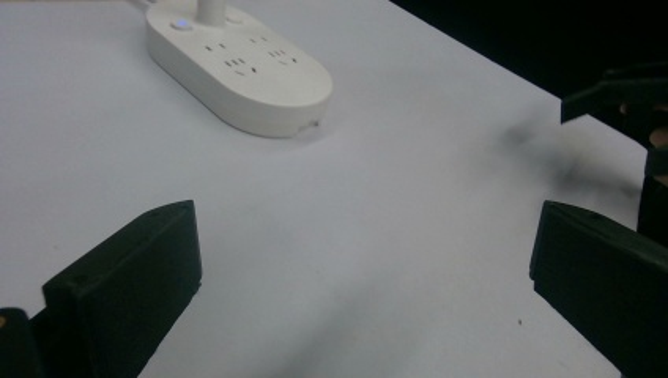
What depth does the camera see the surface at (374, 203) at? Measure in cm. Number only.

24.1

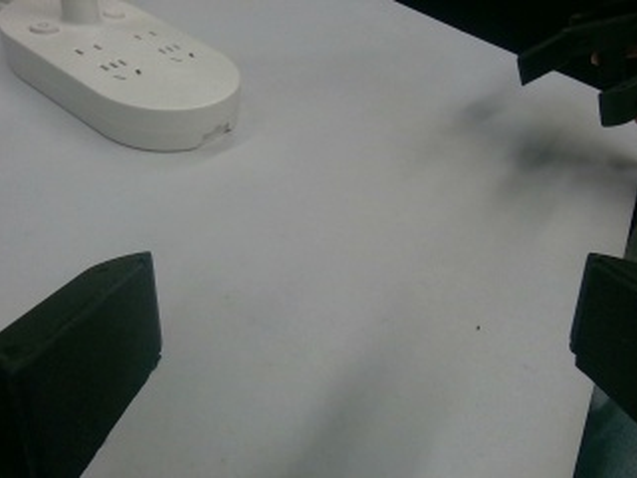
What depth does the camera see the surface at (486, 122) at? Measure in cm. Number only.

38.7

